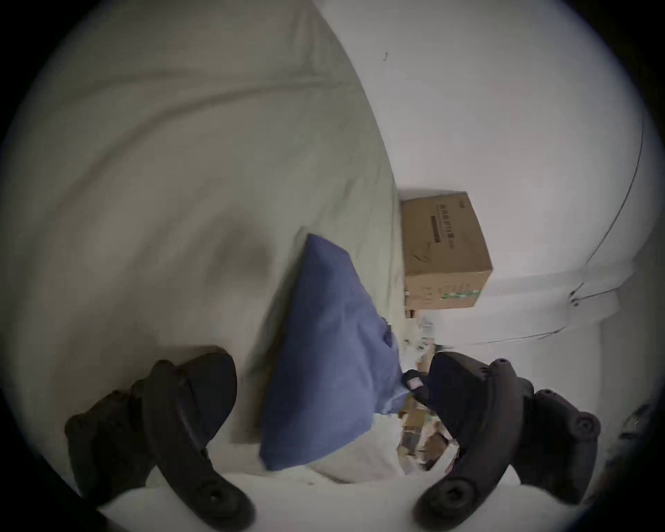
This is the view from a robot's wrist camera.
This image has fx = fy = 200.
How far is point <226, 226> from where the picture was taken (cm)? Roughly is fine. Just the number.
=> 9
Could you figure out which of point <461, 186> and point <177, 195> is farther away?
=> point <461, 186>
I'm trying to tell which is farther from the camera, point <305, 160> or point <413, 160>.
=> point <413, 160>
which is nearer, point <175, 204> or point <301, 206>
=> point <175, 204>
